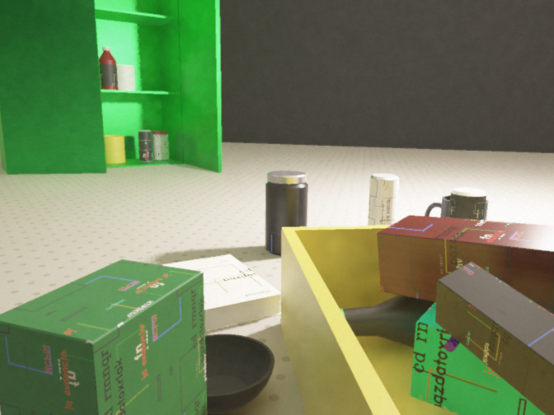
Is the box at 504,252 nearer to the camera than the can at 382,199, or the other way round?
Options: the can | the box
the box
Is the jar at 284,206 nearer to the camera than the surface at 462,268, or the other way round?
Options: the jar at 284,206 | the surface at 462,268
the surface at 462,268
Is the book at 232,292 nearer to the camera than the surface at 241,221, or the other way round?
Options: the book at 232,292 | the surface at 241,221
the book at 232,292
Is the surface at 457,212 nearer to the camera than the surface at 343,184, or the other way round?
Options: the surface at 457,212 | the surface at 343,184
the surface at 457,212
